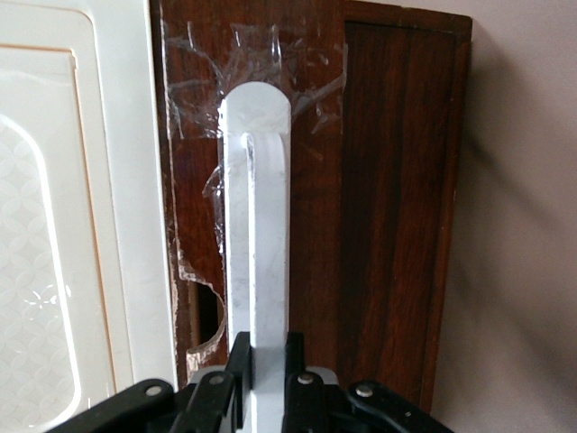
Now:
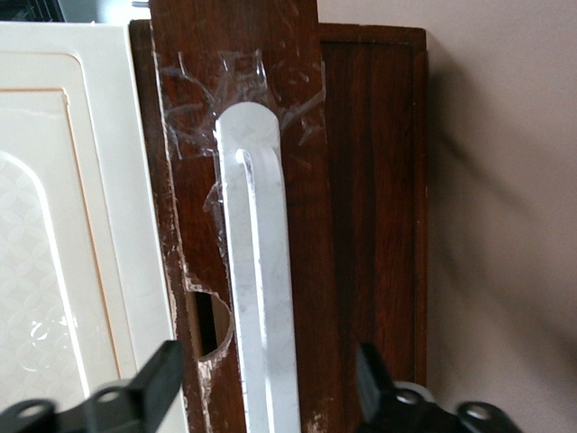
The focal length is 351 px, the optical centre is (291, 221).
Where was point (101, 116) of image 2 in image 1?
[111, 85]
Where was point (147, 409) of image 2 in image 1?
on the gripper
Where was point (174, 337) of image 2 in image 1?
[172, 331]
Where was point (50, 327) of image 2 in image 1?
[42, 308]
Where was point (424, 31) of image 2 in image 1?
[470, 19]
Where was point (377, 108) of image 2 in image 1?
[411, 101]
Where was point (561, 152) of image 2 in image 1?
out of view
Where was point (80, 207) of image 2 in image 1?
[82, 182]
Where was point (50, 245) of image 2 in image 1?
[48, 222]
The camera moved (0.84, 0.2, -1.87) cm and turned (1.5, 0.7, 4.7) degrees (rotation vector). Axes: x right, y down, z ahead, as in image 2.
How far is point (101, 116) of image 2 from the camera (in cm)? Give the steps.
In image 1: (111, 85)
Lens distortion: small
With the camera's turn undone = (111, 85) rotated by (-1.5, -0.7, -4.7) degrees = (97, 110)
Parallax in y = 110 - 116 = -6 px, too small to triangulate
Estimated depth ≈ 20.8 cm
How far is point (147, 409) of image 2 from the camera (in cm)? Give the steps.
In image 1: it moves with the camera, so can't triangulate
Estimated depth ≈ 11.4 cm
